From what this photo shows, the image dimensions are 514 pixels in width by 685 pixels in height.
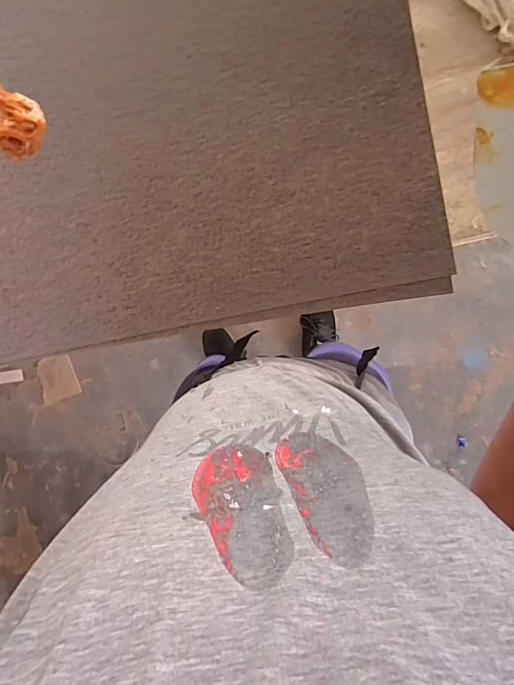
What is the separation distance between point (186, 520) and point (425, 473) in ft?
0.475

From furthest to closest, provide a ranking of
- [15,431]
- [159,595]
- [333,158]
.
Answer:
[15,431]
[333,158]
[159,595]

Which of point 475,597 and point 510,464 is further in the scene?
point 510,464

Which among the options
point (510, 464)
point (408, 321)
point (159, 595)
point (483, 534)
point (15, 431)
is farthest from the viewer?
point (15, 431)

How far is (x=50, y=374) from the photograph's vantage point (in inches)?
61.53

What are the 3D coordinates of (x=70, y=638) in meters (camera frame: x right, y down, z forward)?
(-0.073, 0.117, 0.190)

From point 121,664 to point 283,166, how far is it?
16.35 inches

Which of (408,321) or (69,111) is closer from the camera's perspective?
(69,111)

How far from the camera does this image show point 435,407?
134.2cm

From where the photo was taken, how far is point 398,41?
375mm

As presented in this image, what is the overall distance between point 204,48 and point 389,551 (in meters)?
0.489

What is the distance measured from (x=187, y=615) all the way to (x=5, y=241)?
44.9 centimetres

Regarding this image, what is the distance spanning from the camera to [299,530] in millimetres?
235

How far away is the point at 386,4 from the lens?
1.229 ft

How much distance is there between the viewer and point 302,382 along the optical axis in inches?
15.28

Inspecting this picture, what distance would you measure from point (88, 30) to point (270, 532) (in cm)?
53.1

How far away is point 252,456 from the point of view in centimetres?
30.6

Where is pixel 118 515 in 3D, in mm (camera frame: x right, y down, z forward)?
(-74, 93, 254)

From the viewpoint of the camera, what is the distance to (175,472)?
291 millimetres

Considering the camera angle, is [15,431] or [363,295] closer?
[363,295]

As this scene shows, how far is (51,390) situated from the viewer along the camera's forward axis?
5.155 ft

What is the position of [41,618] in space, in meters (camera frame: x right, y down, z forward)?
(-0.093, 0.120, 0.210)

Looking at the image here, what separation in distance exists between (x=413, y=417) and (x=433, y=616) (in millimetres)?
1262
